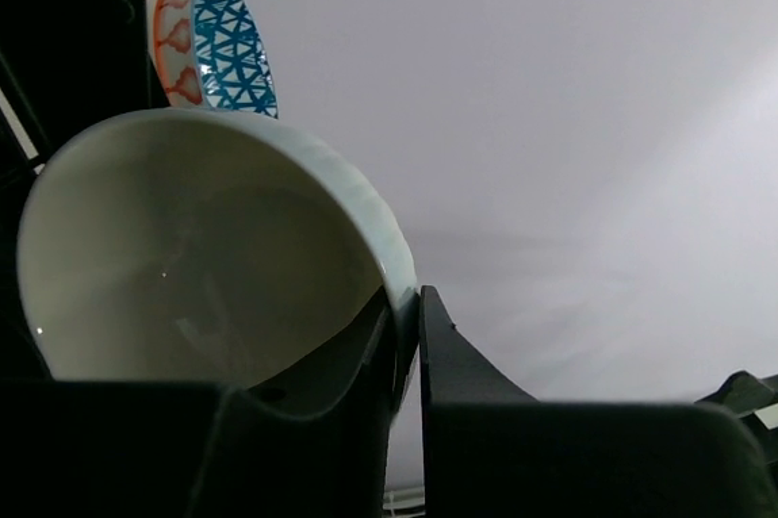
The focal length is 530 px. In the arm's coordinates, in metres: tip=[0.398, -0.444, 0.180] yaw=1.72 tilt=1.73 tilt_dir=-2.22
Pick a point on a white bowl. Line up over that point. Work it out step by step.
White bowl: at (199, 245)
Spot straight below the gripper: (92, 360)
Offset right in the picture ≈ -0.025 m, after correcting for the viewing angle (in raw pixels, the point is right of the landing spot)
Offset up in the picture ≈ 0.015 m
Picture right, in the arm's axes = (cos(yaw), sin(yaw)) = (cos(1.72), sin(1.72)) = (-0.149, 0.989)
Picture up, in the arm's axes = (-sin(yaw), cos(yaw)) = (-0.989, -0.149)
Move = offset right · picture right + offset up · picture up = -0.025 · (-0.149, 0.989) + 0.015 · (-0.989, -0.149) = (-0.011, -0.027) m
New position = tip + move = (0.398, -0.444) + (-0.011, -0.027) = (0.387, -0.471) m
Length of the move = √((-0.011)² + (-0.027)²) = 0.029 m
Lined up already (within 0.02 m)? 0.029 ≥ 0.02, so no
